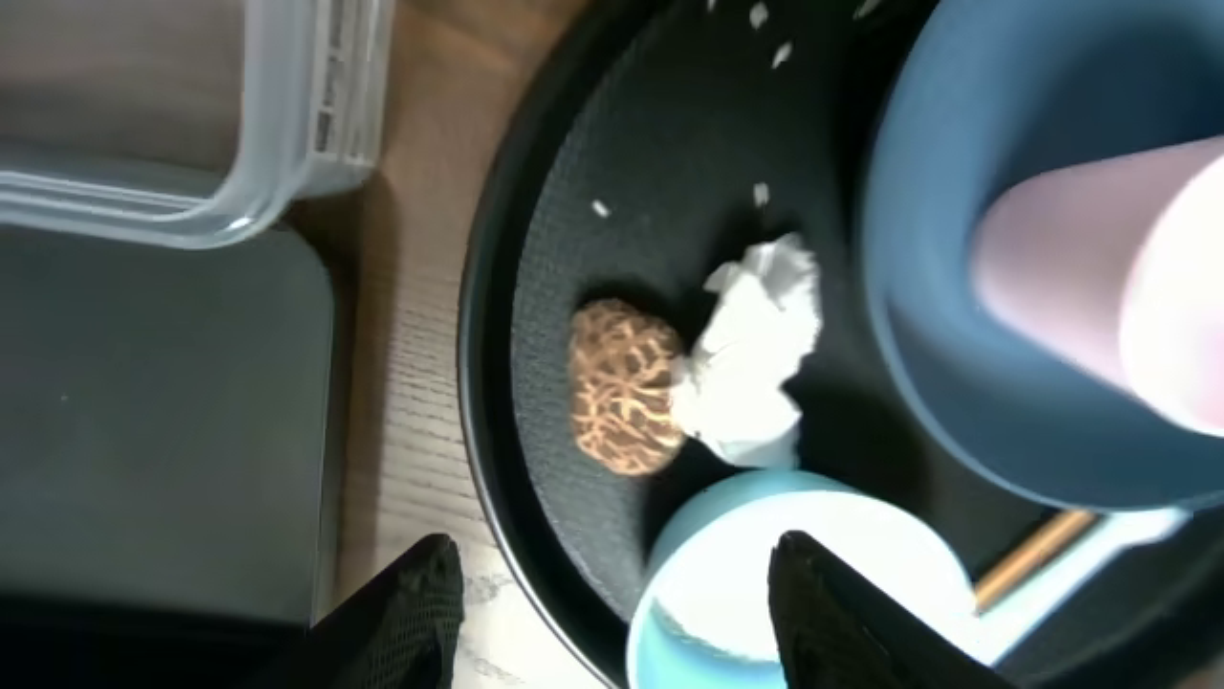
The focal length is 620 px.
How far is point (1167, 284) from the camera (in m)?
0.146
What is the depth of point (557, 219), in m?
0.216
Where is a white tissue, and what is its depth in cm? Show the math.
Location: (733, 408)
Edge pixels: (726, 459), (766, 243)
Size in pixels = sqrt((766 - 726)**2 + (459 - 243)**2) = 220 px
Physical size ~ 7.3 cm
Depth = focal length * physical size / size in pixels = 620 * 7.3 / 220 = 20.6 cm
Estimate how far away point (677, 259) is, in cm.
22.3
